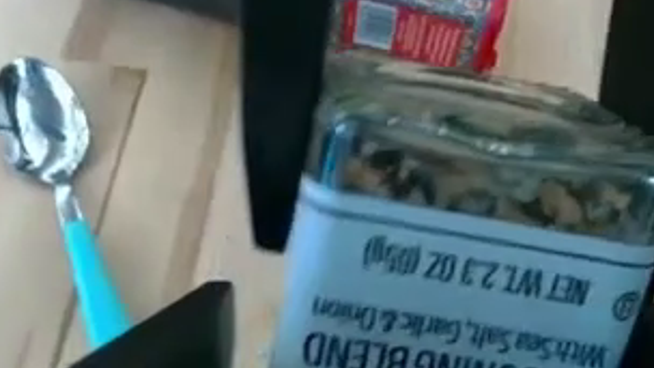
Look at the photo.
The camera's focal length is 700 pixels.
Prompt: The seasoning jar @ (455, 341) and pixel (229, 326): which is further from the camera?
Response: pixel (229, 326)

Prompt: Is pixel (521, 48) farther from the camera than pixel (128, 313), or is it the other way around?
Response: pixel (521, 48)

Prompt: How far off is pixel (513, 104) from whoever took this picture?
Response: 8.2 cm

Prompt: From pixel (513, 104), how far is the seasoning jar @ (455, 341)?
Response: 2.8 cm

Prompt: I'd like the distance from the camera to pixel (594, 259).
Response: 7.4 cm

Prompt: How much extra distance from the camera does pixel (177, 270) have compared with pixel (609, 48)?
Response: 18.4 cm

